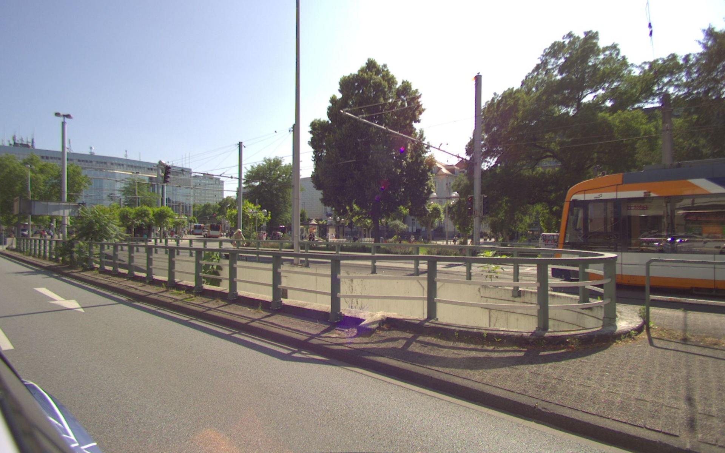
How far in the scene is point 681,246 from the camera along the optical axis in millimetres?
9556

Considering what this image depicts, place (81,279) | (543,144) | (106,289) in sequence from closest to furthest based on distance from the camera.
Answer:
(106,289) < (81,279) < (543,144)

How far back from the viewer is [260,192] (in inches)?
2713

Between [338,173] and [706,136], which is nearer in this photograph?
[706,136]

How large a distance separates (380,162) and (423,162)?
4.22 m

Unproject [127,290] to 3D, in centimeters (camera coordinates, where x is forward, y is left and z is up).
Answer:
(1029, 625, -173)

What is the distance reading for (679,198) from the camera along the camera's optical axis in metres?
9.55

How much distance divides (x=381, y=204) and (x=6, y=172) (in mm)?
90463

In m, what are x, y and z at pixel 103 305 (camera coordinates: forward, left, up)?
(8.74, 5.88, -1.81)

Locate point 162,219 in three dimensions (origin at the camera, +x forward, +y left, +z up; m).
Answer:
(54.69, 28.15, 0.78)

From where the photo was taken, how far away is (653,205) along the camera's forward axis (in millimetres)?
11592

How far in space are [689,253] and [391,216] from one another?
25919mm

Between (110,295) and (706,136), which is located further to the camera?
(706,136)

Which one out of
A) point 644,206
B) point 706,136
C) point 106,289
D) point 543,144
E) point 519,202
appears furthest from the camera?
point 543,144

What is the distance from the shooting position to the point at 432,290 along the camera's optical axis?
9.58 meters

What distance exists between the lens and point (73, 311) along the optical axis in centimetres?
789

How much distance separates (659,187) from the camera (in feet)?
32.4

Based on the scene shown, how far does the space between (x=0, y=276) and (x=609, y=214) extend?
847 inches

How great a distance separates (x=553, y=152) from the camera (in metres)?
37.2

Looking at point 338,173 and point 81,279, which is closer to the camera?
point 81,279

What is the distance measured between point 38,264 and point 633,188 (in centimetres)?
2614

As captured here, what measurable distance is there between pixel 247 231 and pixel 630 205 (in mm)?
37152

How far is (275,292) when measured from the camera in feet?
45.0
